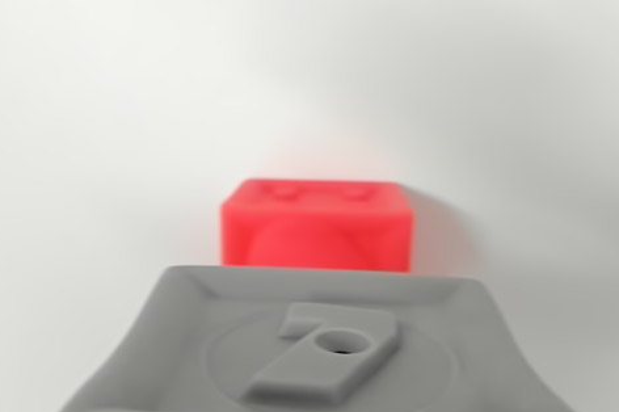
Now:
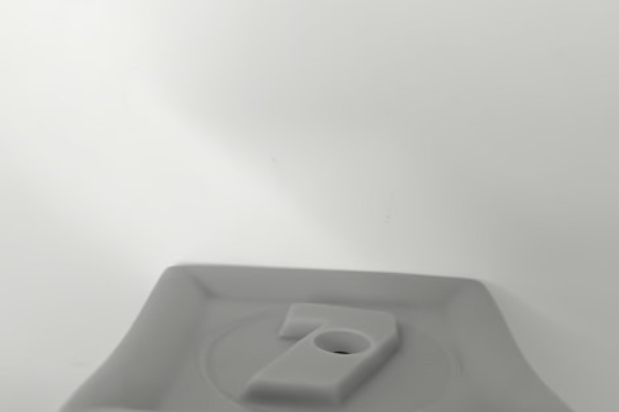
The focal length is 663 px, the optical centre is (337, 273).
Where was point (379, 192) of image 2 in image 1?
out of view
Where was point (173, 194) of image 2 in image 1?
out of view
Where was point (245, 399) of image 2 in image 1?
moved
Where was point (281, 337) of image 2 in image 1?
moved
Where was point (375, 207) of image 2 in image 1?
out of view
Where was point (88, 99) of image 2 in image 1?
out of view
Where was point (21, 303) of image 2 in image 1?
[595, 16]
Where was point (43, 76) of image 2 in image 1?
out of view
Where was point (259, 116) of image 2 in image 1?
out of view
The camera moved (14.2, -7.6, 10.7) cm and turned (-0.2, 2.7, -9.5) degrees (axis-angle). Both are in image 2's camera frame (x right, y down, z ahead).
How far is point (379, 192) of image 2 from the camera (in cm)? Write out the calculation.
Same point in image 1: out of view, so can't triangulate
Estimated depth ~ 11.0 cm
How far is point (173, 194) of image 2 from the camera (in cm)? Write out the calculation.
Same point in image 1: out of view, so can't triangulate
Estimated depth ~ 11.0 cm
